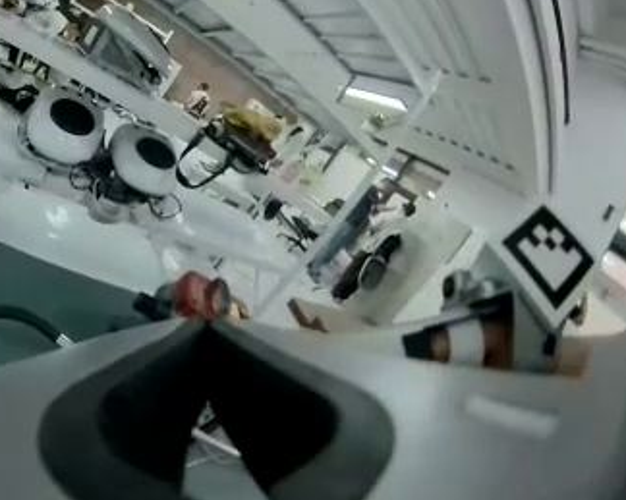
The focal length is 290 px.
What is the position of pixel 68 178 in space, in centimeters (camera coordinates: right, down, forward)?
(-79.9, -20.6, 71.5)

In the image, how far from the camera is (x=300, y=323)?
2.801 meters

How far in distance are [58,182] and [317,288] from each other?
3661 millimetres

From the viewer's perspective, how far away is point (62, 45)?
0.546m

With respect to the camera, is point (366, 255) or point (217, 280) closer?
point (217, 280)

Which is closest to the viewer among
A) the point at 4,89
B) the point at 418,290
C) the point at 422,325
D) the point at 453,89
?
the point at 422,325

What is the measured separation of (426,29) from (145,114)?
111.43 inches

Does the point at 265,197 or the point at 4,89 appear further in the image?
the point at 265,197

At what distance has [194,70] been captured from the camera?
13.978 feet

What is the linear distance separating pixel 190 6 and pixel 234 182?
1296 mm

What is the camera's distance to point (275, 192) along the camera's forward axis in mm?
1235

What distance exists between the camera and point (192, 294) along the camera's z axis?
0.706 meters

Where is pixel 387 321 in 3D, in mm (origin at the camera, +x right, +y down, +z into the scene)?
(970, 924, 4053)

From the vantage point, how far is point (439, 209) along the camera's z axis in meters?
4.252

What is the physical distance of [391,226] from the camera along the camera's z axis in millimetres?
4136

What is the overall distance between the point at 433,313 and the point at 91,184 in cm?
389.1

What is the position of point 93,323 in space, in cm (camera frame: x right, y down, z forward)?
(-71.9, 30.2, 83.0)

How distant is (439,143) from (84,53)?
5.153 meters

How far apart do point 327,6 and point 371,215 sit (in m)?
3.372

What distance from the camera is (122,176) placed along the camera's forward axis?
2.814ft

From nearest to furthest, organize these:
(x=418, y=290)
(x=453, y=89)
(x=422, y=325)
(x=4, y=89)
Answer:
(x=422, y=325)
(x=4, y=89)
(x=453, y=89)
(x=418, y=290)

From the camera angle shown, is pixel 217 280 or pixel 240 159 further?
pixel 240 159

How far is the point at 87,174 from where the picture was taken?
2.644 feet
